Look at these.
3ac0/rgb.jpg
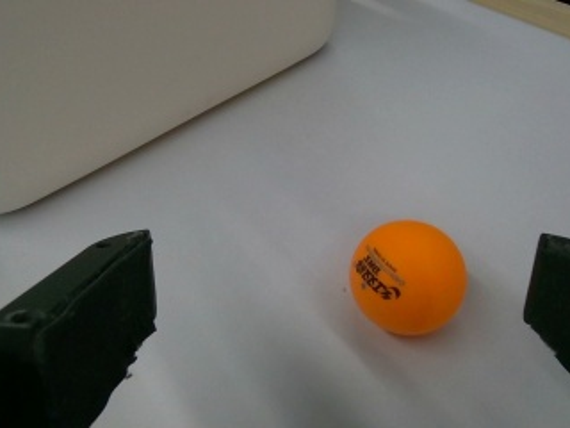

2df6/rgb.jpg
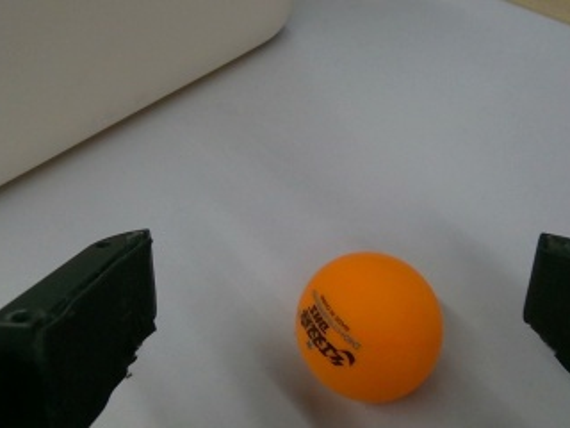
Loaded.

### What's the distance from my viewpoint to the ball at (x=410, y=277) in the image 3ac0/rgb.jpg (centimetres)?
Maybe 12.1 centimetres.

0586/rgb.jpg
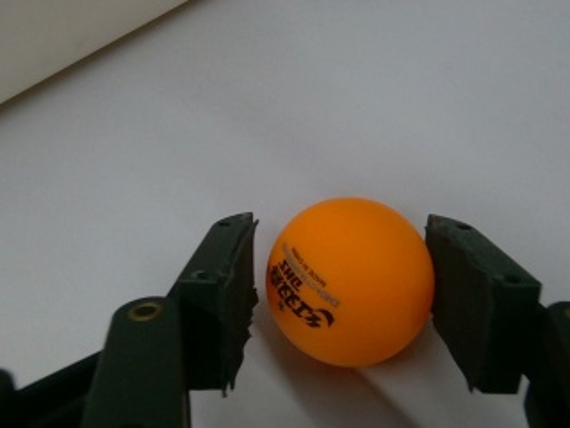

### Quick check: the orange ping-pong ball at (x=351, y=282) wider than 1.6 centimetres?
yep

